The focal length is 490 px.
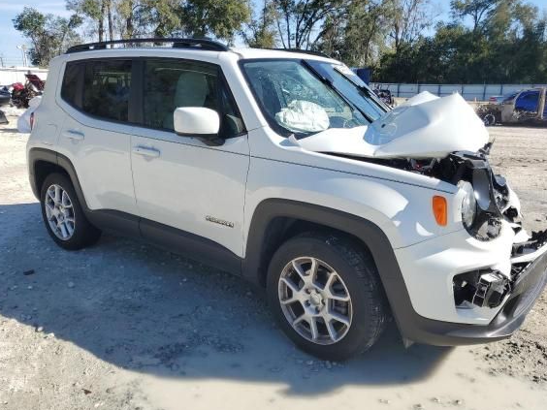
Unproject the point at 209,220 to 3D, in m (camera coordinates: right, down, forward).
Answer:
(-0.44, 0.11, 3.44)

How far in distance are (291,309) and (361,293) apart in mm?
591

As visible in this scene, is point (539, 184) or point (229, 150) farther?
point (539, 184)

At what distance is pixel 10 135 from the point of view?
1403 cm

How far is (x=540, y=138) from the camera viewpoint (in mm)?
16168

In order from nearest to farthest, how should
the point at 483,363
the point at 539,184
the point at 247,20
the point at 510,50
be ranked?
the point at 483,363 < the point at 539,184 < the point at 247,20 < the point at 510,50

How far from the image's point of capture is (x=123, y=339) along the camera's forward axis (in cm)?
337

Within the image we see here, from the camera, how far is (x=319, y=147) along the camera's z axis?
2.94 m

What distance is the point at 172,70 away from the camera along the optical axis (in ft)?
12.3

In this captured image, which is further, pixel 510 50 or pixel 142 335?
pixel 510 50

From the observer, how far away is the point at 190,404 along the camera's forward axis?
107 inches

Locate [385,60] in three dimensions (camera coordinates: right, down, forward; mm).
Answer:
(11240, -14494, 49159)

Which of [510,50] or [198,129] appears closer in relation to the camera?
[198,129]

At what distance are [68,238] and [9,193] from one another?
3113 mm

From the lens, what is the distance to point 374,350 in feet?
10.6

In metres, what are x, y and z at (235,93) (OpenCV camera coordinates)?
(-0.25, -0.74, 3.30)

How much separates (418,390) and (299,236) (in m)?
1.13

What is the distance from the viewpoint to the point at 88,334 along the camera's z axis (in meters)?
3.44

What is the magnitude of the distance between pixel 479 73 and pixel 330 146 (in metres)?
50.4

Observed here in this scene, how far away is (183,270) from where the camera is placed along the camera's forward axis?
14.5 ft

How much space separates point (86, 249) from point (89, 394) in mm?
2300

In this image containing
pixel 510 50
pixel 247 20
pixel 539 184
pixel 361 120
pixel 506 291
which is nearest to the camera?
pixel 506 291

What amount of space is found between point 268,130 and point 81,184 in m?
2.11
